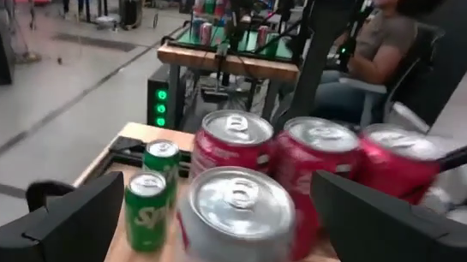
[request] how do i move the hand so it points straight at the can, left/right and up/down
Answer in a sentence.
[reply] The gripper is lined up with the can once it moves 10 mm to the right and 31 mm down.
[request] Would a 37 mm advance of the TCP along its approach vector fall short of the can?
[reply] No
